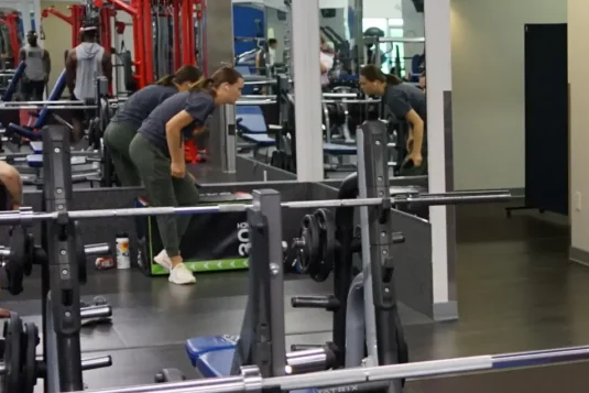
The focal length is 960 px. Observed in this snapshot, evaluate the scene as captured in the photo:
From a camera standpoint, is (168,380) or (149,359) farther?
(149,359)

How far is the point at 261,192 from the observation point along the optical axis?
224 cm

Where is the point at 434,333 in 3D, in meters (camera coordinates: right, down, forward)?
(0.77, 0.75, 5.36)

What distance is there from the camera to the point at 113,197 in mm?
7222

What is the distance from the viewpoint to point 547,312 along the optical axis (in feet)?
18.8

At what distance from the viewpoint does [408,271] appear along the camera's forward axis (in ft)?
19.5

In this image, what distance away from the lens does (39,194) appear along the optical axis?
6792mm

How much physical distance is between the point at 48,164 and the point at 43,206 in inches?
6.5

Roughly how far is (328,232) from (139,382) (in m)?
1.41

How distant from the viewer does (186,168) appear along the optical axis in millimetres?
7420

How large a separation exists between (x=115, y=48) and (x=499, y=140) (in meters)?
4.20

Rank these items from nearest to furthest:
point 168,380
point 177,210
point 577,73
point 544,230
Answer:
1. point 168,380
2. point 177,210
3. point 577,73
4. point 544,230

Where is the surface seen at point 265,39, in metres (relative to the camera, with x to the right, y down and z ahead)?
(-0.23, -1.24, 7.55)

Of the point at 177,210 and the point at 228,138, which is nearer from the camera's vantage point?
the point at 177,210

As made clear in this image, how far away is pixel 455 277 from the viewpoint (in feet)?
18.6

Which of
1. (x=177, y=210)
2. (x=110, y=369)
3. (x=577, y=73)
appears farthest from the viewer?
(x=577, y=73)

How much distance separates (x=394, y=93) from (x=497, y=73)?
4099 mm

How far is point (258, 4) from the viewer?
7480 millimetres

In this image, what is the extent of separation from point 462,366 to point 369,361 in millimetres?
1794

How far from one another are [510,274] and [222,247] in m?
2.07

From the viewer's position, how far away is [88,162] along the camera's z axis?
24.0ft

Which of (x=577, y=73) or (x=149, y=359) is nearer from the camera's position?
(x=149, y=359)

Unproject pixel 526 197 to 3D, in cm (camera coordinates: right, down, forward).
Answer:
(219, 1, 910)
